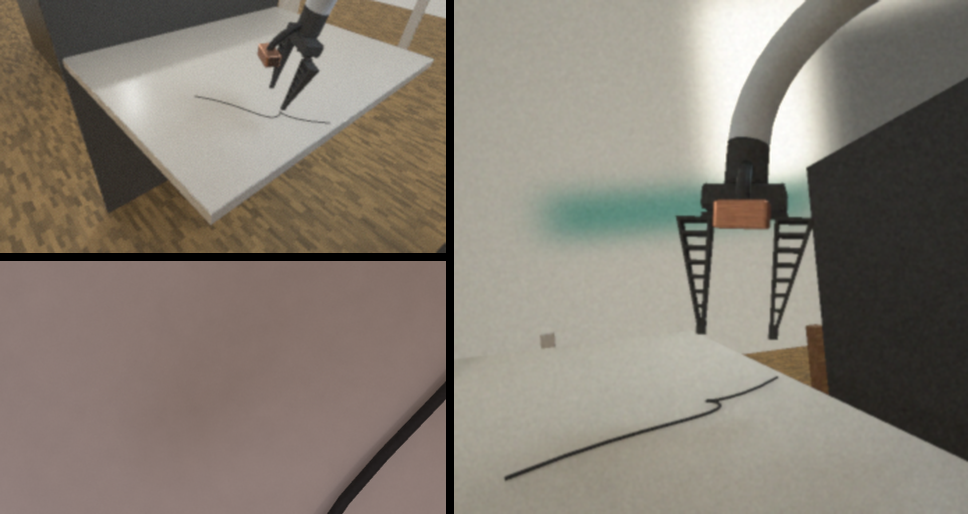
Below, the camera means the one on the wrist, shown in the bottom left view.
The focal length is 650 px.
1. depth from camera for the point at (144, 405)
~16.8 cm.
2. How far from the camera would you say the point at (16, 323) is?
~16.2 cm.
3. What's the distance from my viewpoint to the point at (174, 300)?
~16.8 cm.
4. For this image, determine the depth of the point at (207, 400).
~17.0 cm.
